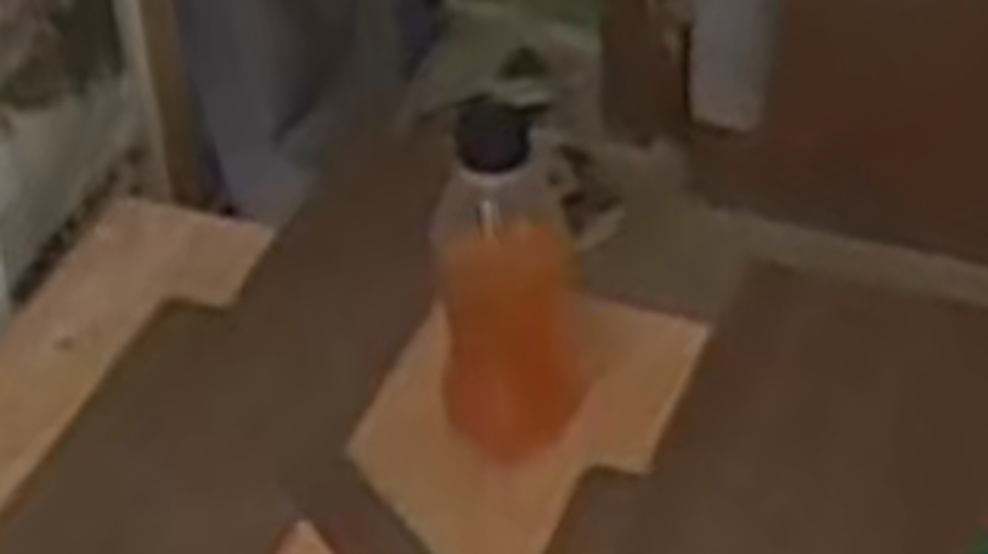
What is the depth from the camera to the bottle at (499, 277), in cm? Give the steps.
Opposite edges: (490, 95), (518, 463)
True size across the view: about 15.6 cm
Size in the image = sqrt((518 - 490)^2 + (463 - 95)^2) = 369 px
Focal length: about 2360 px
Depth = focal length * true size / size in the image = 2360 * 15.6 / 369 = 99.8 cm
